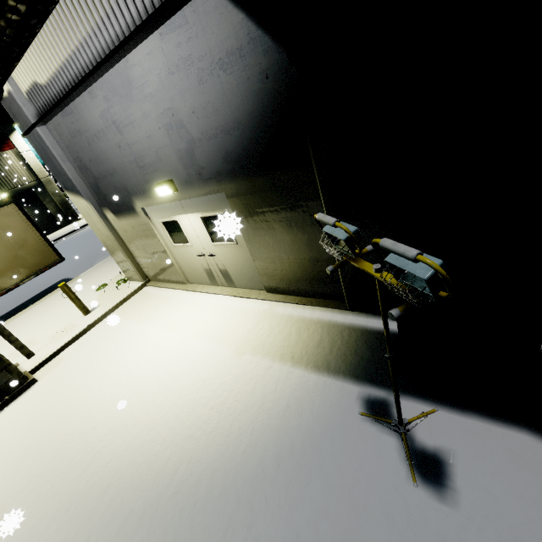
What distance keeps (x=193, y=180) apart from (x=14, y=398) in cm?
642

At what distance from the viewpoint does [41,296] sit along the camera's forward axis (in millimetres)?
12289

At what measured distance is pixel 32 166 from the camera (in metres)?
26.5

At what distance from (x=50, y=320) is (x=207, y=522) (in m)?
8.95

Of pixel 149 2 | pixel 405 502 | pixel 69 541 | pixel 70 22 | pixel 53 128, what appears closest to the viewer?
pixel 405 502

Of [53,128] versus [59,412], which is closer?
[59,412]

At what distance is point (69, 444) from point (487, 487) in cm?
590

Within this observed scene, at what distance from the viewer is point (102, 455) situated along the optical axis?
4223 mm

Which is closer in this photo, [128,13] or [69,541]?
[69,541]

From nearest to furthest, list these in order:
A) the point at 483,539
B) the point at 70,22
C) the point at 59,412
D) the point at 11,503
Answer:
the point at 483,539
the point at 11,503
the point at 70,22
the point at 59,412

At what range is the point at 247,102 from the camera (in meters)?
3.92

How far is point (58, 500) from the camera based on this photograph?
3830 millimetres

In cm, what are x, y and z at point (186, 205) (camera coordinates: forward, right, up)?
(609, -189, 147)

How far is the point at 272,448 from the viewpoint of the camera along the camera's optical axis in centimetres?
348

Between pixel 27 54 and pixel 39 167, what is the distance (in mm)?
28407

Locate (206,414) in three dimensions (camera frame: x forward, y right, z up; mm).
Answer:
(4219, -1009, -2235)

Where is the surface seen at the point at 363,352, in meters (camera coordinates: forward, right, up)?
(4.23, 1.45, -1.27)

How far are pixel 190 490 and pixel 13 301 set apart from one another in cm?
1522

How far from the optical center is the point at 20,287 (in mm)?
14906

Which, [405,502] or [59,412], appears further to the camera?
[59,412]

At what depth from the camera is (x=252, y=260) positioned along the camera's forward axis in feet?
19.9

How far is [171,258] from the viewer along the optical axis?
7703mm

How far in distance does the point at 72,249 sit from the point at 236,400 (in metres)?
20.3
